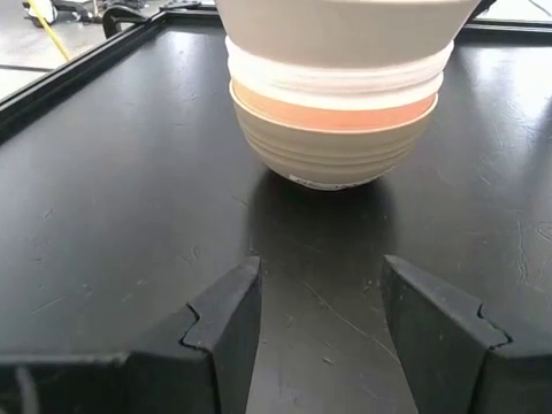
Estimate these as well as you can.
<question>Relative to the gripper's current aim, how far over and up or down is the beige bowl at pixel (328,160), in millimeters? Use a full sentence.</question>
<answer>To line the gripper up with the beige bowl at pixel (328,160), it should move 15 mm right and 3 mm up.</answer>
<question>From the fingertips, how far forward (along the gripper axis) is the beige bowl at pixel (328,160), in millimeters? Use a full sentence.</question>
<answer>Along the gripper's pointing direction, the beige bowl at pixel (328,160) lies ahead of the fingertips by 143 mm.</answer>
